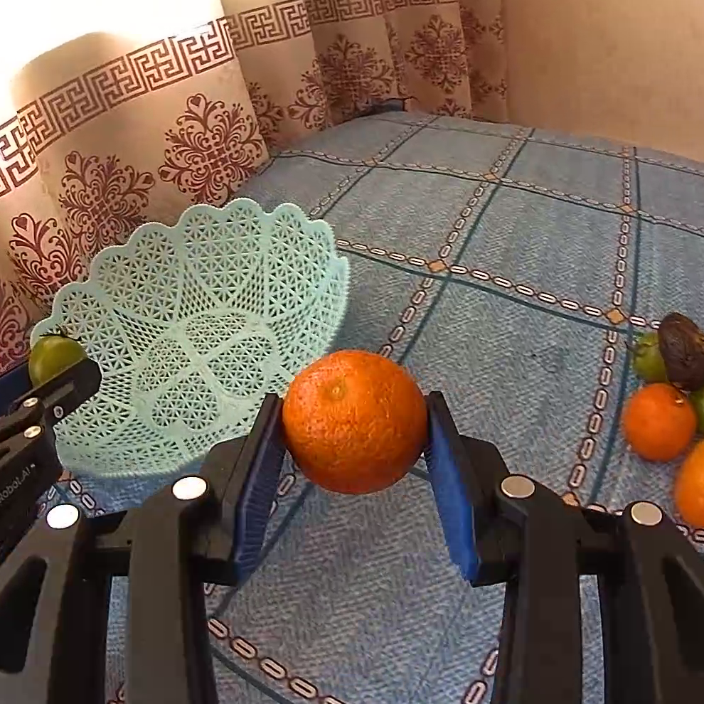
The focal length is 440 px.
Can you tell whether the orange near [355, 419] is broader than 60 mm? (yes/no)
No.
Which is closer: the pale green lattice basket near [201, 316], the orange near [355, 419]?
orange
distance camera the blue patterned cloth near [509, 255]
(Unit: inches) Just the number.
11.6
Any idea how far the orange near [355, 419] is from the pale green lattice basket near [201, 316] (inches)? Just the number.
9.1
